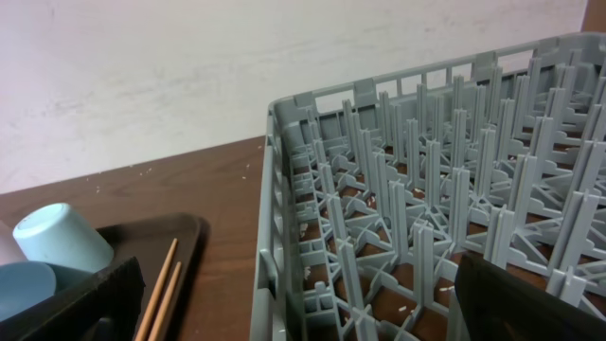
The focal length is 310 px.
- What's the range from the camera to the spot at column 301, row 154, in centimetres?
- The estimated depth of the spot at column 301, row 154 from the camera is 48.2cm.
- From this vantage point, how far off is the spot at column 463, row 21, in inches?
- Measured from the camera, the spot at column 463, row 21 is 20.8in away.
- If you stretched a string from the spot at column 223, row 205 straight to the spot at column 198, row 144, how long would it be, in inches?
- The actual distance between the spot at column 223, row 205 and the spot at column 198, row 144 is close to 9.0in.
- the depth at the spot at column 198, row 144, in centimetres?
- The estimated depth of the spot at column 198, row 144 from the camera is 61.6cm.
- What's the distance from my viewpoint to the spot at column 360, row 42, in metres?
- The estimated depth of the spot at column 360, row 42 from the camera is 0.536m.
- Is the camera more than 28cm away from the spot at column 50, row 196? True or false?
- True.
